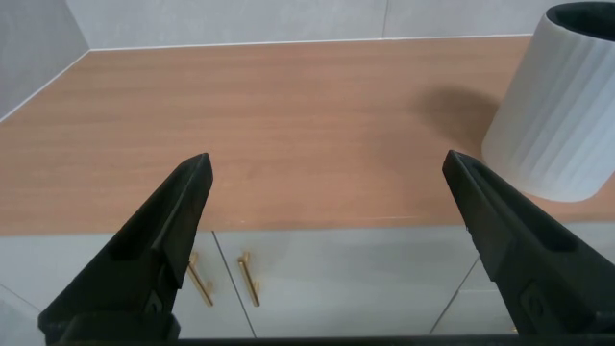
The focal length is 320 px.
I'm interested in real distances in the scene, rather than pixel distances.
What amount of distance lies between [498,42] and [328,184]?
718 millimetres

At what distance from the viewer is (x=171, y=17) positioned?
79.9 centimetres

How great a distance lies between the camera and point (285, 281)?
539 mm

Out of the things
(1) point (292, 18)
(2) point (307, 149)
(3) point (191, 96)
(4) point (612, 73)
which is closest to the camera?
(4) point (612, 73)

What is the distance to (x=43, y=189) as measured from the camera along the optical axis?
0.452 m

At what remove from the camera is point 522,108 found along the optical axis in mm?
386

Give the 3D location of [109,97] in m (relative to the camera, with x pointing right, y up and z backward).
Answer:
(-0.418, 0.166, -0.647)

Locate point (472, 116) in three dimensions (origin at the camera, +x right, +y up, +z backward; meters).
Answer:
(0.303, 0.110, -0.572)

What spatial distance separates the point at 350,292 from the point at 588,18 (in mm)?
524

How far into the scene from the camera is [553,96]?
1.140 ft

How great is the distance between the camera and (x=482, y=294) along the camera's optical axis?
0.623m

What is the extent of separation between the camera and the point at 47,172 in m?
0.479

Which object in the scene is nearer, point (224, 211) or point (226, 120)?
point (224, 211)

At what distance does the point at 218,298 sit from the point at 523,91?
0.585m

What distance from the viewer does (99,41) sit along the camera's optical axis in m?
0.835

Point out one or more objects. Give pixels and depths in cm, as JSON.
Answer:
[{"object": "holder", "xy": [557, 106], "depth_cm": 34.8}]

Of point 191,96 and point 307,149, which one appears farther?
point 191,96

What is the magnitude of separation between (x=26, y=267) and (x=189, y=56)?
1.877ft
